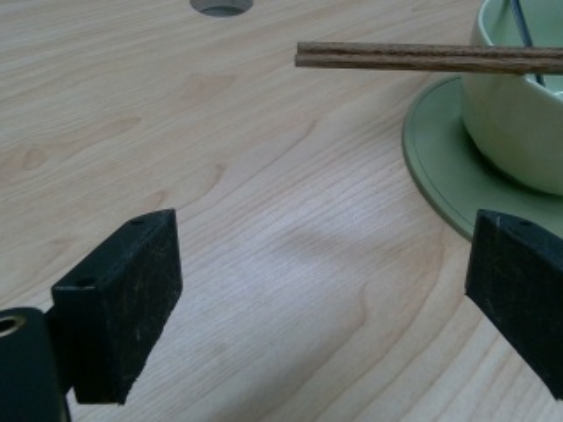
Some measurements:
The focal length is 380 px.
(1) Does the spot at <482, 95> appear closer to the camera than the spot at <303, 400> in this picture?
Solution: no
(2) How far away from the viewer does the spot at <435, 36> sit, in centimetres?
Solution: Maybe 29.1 cm.
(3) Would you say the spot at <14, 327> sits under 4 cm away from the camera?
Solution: no
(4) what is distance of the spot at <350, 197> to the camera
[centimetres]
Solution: It's roughly 19.7 cm from the lens.
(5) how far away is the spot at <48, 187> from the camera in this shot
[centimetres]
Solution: The depth is 19.1 cm.
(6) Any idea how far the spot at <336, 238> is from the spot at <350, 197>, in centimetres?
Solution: Approximately 2.6 cm.
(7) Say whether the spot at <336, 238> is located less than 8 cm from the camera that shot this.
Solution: no
